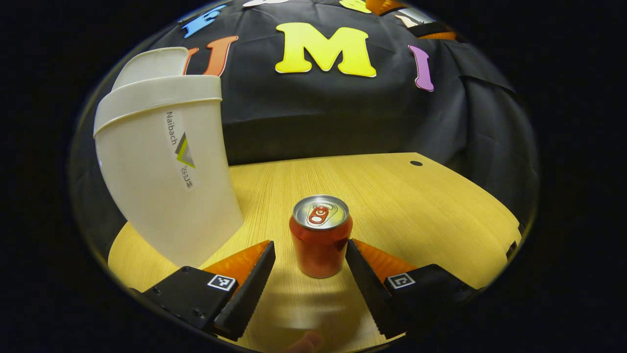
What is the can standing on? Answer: The can is standing on the wooden table.
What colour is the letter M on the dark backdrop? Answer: Bright yellow
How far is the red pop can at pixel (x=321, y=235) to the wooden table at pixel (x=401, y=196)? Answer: 11.2 inches
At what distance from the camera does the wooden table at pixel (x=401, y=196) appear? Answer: 12.6 inches
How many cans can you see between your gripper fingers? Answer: One
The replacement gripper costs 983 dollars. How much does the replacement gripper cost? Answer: 983 dollars
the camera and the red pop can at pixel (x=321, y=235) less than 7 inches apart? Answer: yes
